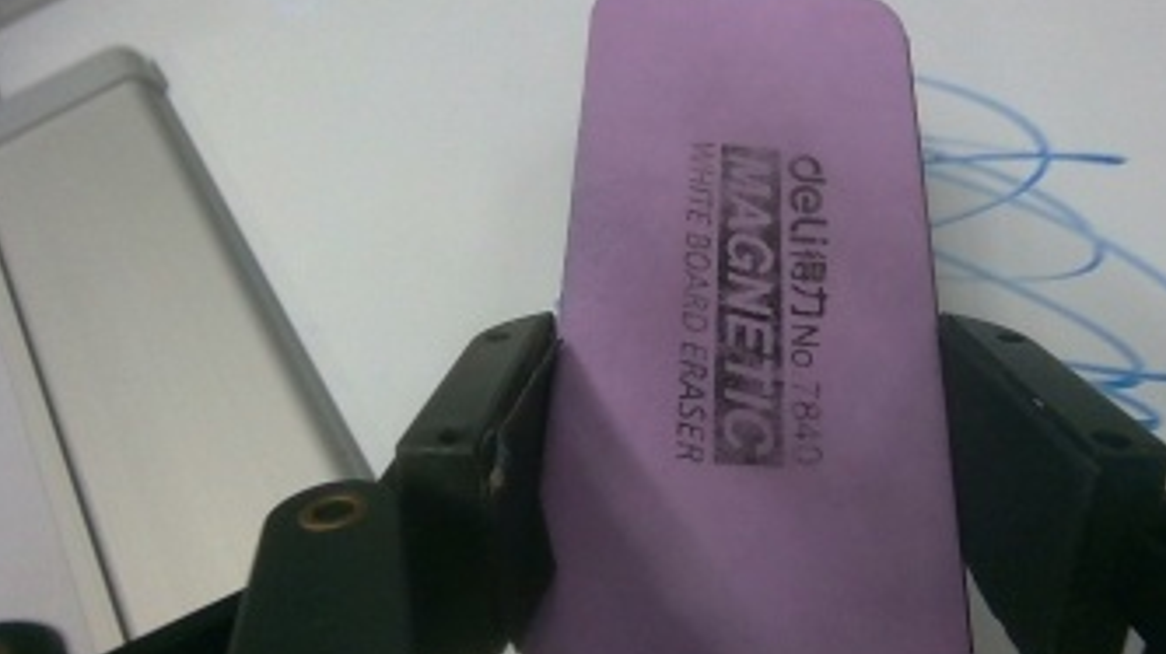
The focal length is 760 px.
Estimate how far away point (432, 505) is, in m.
0.069
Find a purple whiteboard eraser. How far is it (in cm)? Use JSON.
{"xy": [747, 627], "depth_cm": 7.9}
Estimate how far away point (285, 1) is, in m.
0.208
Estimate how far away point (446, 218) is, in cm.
16.8
